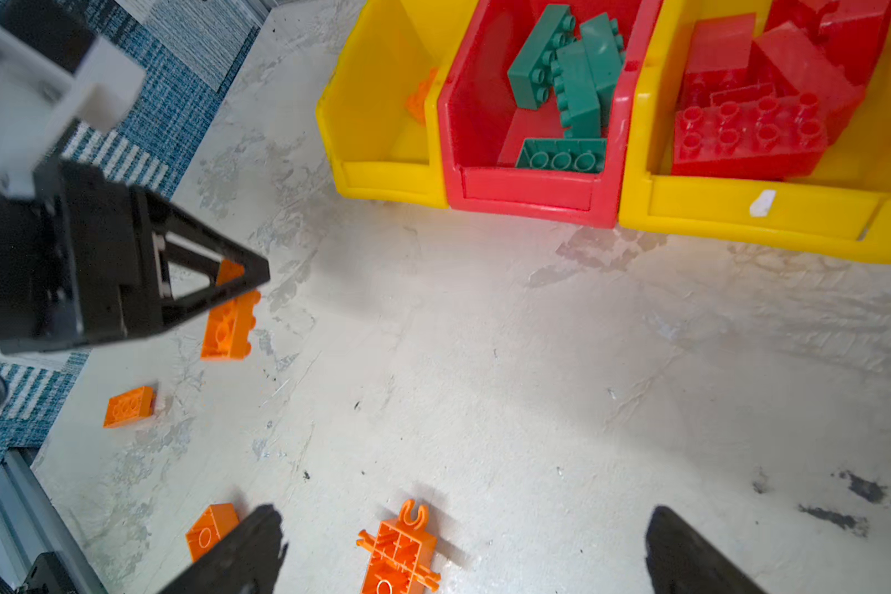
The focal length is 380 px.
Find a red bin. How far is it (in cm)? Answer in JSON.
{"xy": [486, 128], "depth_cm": 28.1}
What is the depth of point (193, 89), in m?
0.59
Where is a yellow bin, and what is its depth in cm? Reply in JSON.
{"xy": [855, 211], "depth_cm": 16.5}
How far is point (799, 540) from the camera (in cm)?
17.1
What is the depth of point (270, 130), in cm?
48.1
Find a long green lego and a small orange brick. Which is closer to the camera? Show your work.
Long green lego: pixel (575, 87), depth ~ 25.5 cm
Small orange brick: pixel (132, 405), depth ~ 40.3 cm
Compare the depths: 25.5 < 40.3
Answer: long green lego
